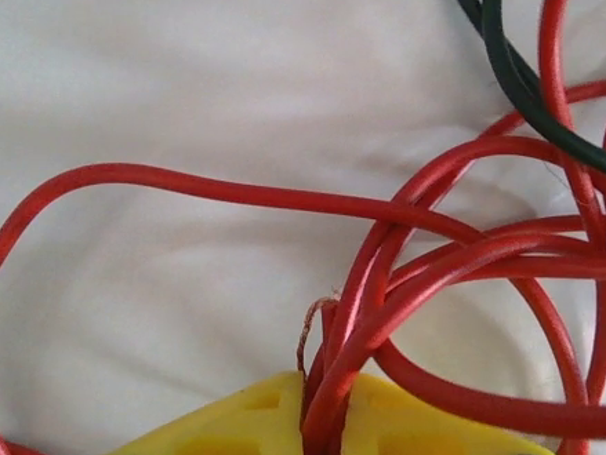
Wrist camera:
- Which one is less deep in the scene, the spot at (46, 206) or the spot at (508, 406)?
- the spot at (508, 406)
- does the camera sit more than 6 cm from the spot at (62, 152)
Write 1 for yes and 0 for no.
- 1
- Camera-to-spot at (508, 436) range (centimetres)?
- 6.9 cm
- Give the 3D distance separating the spot at (508, 436) and the spot at (46, 206). Measure in centimetres.
- 9.2 cm
- Looking at this photo, what's the depth of the spot at (149, 357) (centimetres)?
- 11.3 cm
- Estimate, in the real 3D scene, the distance from the spot at (124, 109) to the spot at (149, 357). Measure in centimetres.
- 5.1 cm
- Depth to the spot at (124, 109), please. Measure in centimetres.
- 10.8 cm
- Need depth of the spot at (315, 46) from the camera. Measure in centimetres.
- 10.3 cm
